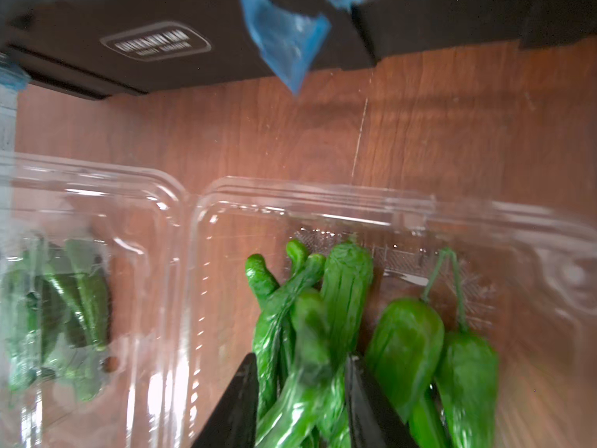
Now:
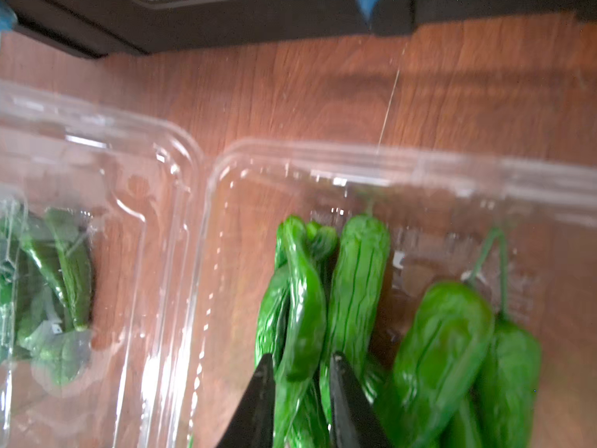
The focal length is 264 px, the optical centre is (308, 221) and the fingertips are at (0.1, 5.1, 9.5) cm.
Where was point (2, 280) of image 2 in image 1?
[29, 309]
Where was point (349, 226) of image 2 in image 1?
[332, 255]
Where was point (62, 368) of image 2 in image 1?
[86, 386]
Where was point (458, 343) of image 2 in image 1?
[404, 353]
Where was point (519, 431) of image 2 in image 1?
[478, 434]
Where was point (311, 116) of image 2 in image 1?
[292, 143]
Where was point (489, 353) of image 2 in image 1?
[443, 362]
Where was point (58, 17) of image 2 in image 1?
[65, 72]
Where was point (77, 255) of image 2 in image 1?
[94, 282]
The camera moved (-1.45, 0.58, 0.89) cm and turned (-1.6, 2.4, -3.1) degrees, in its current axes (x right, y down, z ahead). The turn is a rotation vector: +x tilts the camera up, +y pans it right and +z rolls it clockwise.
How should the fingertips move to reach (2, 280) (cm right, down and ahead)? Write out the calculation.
Same point in image 1: (29, 309)
Lens distortion: small
Without the rotation = (29, 309) rotated by (1.6, -2.4, 3.1) degrees = (3, 289)
Disparity in y = 289 - 280 = 9 px, too small to triangulate
Estimated depth ≈ 20.3 cm
Right of the camera ≈ -23.6 cm
Down from the camera ≈ 4.3 cm
From the fingertips = (right, down, depth) - fingertips = (-23.6, 4.3, 20.3) - (0.1, 5.1, 9.5) = (-23.7, -0.8, 10.8) cm
Between the fingers? no
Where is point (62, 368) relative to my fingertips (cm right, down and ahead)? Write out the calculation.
Same point in image 1: (86, 386)
Lens distortion: small
Without the rotation = (86, 386) rotated by (1.6, -2.4, 3.1) degrees = (62, 369)
Disparity in y = 369 - 368 = 1 px, too small to triangulate
Estimated depth ≈ 22.9 cm
Right of the camera ≈ -21.4 cm
Down from the camera ≈ 12.0 cm
From the fingertips = (right, down, depth) - fingertips = (-21.4, 12.0, 22.9) - (0.1, 5.1, 9.5) = (-21.5, 6.9, 13.4) cm
Between the fingers? no
